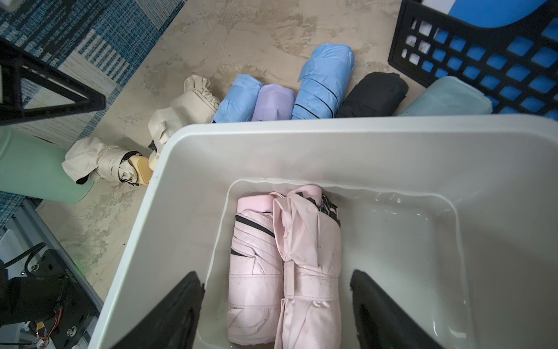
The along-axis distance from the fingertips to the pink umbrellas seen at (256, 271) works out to 3.6 in.
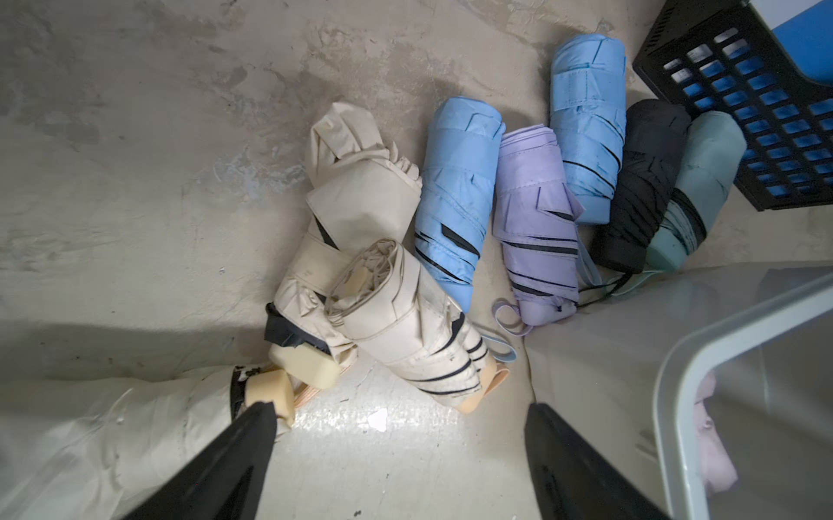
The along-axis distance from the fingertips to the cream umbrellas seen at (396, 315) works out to 2.6 in.
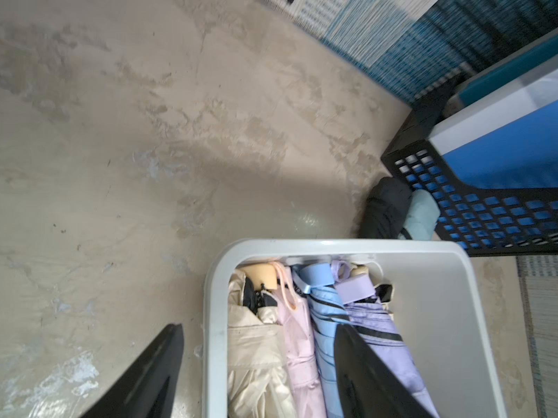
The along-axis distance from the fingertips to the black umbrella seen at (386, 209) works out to 10.6 in.
